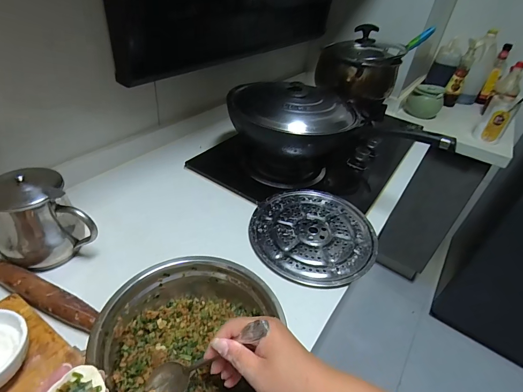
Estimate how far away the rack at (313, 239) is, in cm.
64.1
